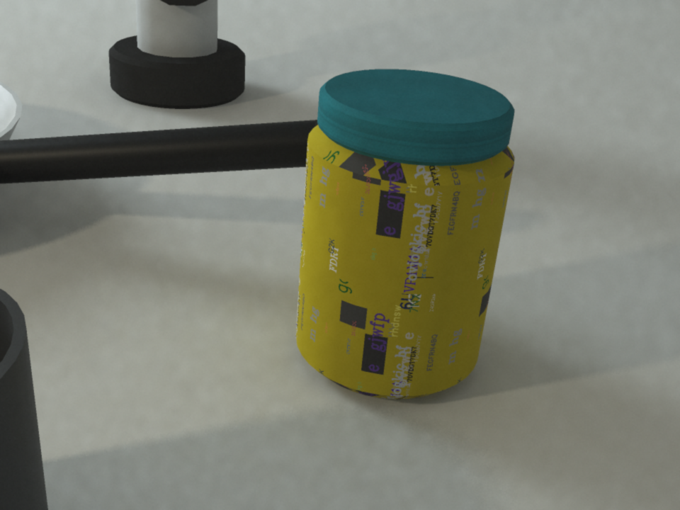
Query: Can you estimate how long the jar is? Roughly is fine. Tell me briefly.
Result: The estimated length of the jar is 129 mm.
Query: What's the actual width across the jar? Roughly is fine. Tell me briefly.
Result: The jar has a width of 74 mm.
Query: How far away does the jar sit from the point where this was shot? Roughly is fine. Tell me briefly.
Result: The z-distance from the camera to the jar is 280 mm.
